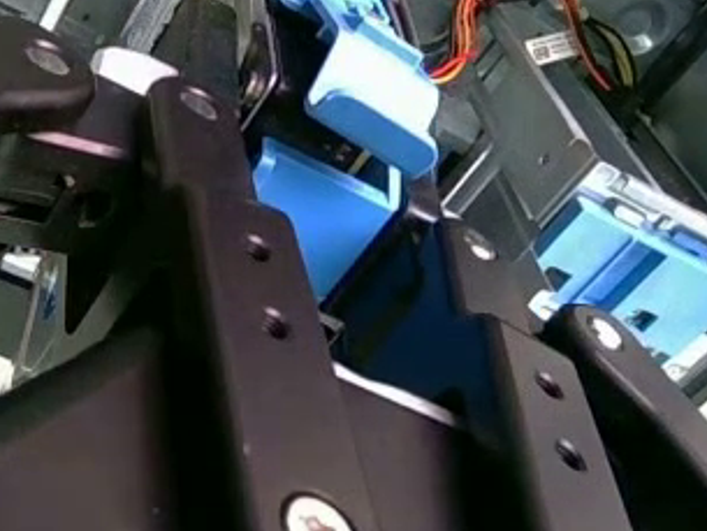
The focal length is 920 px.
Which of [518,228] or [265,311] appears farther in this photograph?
[518,228]

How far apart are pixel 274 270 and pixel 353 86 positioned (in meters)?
0.050

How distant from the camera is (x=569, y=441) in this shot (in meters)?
0.094

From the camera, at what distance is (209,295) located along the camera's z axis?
8.1 cm

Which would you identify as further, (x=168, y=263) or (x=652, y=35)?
(x=652, y=35)

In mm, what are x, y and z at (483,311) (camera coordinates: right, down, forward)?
(15, 5, 114)

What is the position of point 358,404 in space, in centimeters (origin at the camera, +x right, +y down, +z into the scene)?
(0.0, 1.3, 9.3)

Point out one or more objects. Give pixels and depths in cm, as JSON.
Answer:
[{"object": "bracket", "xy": [344, 70], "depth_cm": 13.3}]

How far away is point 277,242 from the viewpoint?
0.094 metres

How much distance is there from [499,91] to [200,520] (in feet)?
1.179

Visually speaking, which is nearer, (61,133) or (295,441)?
(295,441)

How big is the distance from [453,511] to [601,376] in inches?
1.47

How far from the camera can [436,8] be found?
1.466 feet

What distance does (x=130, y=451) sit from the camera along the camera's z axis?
72 mm

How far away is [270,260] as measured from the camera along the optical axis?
0.298 feet

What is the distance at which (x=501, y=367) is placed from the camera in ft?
0.329

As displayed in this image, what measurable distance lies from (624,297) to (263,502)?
314 mm

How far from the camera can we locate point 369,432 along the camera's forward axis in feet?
0.297
